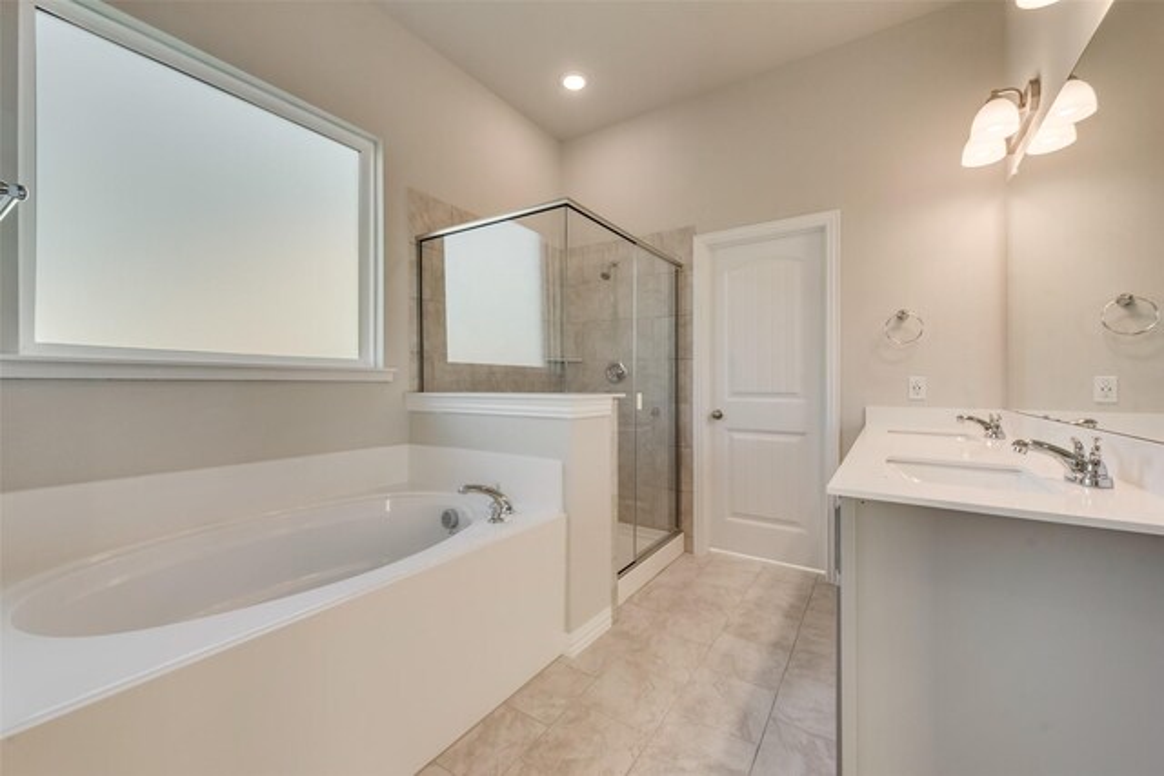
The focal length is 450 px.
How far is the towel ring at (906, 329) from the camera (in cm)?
222.2
